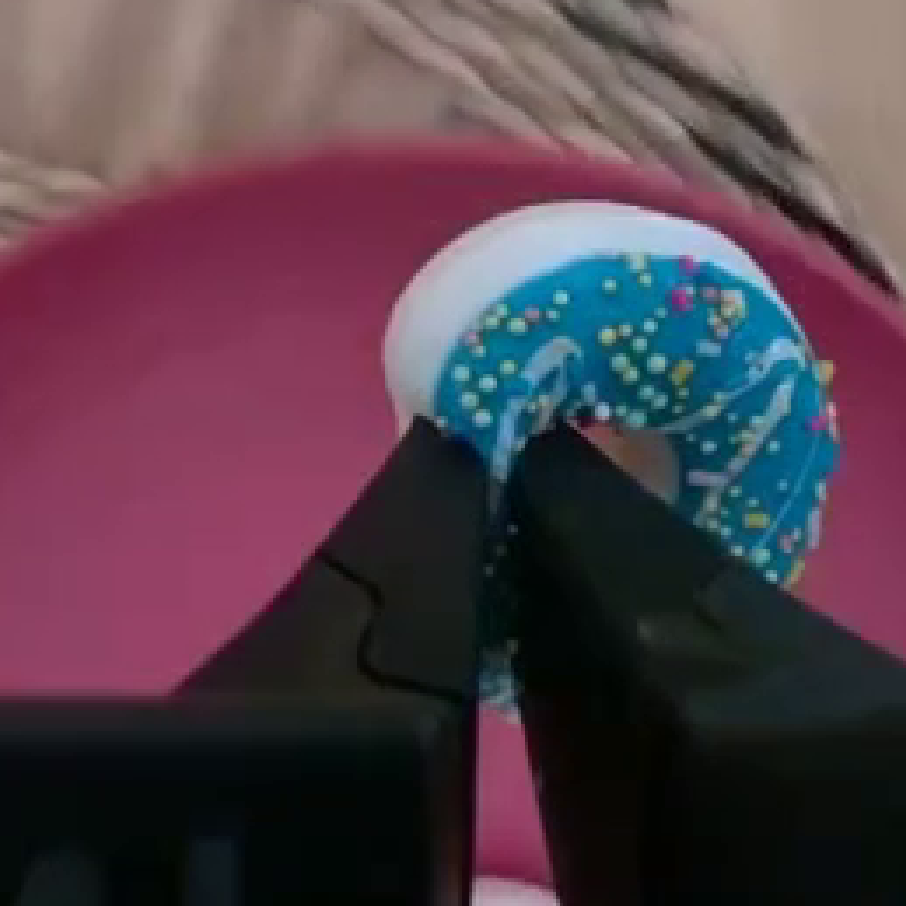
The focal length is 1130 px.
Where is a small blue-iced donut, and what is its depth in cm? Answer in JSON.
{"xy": [592, 313], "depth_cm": 9.9}
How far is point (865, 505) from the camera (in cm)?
15.8
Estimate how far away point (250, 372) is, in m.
0.15
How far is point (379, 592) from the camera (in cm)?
6.8
